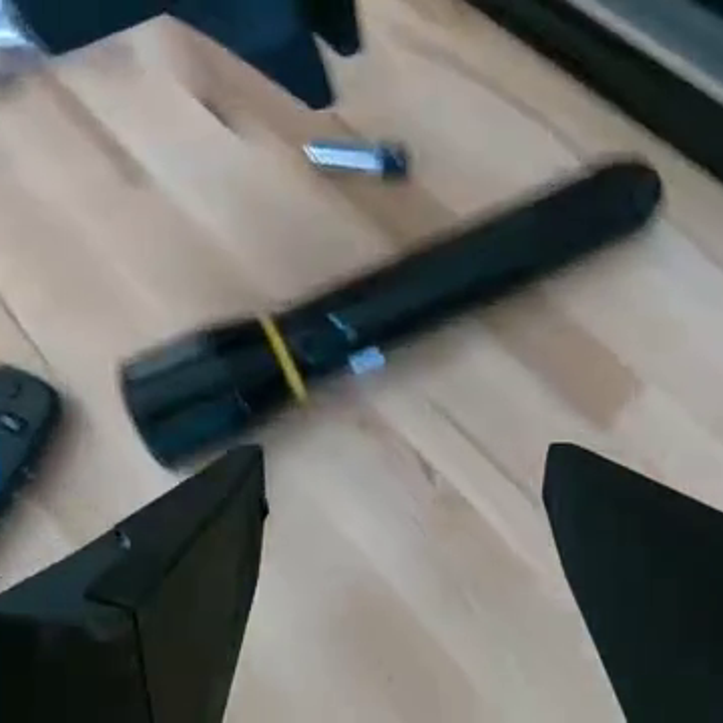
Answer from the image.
### Hit the black flashlight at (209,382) from its left side, as seen in the image: would it move toward the picture's middle?
yes

### After turning the printed photo 360 degrees, which side of the small battery at (376,159) is the black flashlight on, right or left?
left

### If this photo were rotated 180 degrees, which would then sit nearer the bottom edge, the small battery at (376,159) or the black flashlight?
the small battery

### If a horizontal line swept down the image from its top edge, which would it touch first, the small battery at (376,159) or the black flashlight?
the small battery

